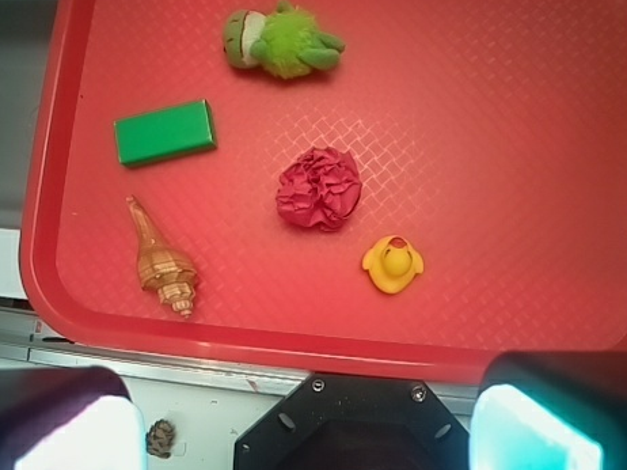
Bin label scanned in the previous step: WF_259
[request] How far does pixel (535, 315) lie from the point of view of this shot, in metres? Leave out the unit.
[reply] 0.29
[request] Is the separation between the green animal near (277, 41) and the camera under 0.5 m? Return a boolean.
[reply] true
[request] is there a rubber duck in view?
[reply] Yes, a yellow one.
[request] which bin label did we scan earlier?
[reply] The scanned bin label was WF_259.
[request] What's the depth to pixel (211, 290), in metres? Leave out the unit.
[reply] 0.29
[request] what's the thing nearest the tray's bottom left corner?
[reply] It's a brown spiral seashell.
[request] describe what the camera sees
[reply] A red tray holds a handful of small items, including toys and a crumpled ball, with the gripper visible at the bottom edge.
